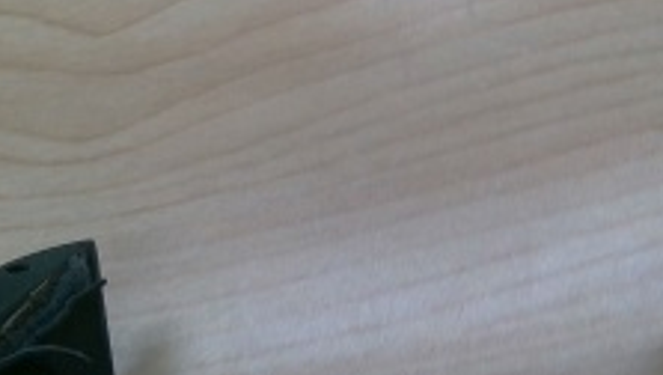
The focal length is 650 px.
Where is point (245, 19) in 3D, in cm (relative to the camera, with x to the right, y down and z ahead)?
(-1.7, -3.3, 13.4)

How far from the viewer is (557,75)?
0.12 meters

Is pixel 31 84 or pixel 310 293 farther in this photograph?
pixel 31 84

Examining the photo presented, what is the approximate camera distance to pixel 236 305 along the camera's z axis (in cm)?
10.6

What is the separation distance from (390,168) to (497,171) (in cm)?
1.9

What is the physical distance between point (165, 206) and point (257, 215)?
0.054 feet

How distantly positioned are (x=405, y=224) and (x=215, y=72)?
1.91 inches

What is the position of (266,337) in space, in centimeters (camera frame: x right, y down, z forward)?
(-1.0, 2.4, 10.3)

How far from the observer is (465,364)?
0.10m

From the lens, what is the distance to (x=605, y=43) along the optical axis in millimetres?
126

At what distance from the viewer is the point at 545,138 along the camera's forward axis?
0.12m

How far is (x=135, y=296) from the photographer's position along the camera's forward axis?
0.11 meters

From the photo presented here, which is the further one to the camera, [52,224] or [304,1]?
[304,1]

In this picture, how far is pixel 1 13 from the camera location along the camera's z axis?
13.9 centimetres

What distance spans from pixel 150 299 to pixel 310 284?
0.03 metres

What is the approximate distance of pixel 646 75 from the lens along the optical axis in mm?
121

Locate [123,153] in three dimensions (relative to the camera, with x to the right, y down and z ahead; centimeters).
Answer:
(-3.8, -0.6, 12.1)

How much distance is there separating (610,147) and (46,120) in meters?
0.10

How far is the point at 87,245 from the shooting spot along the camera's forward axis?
8.6 centimetres

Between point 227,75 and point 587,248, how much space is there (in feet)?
0.24
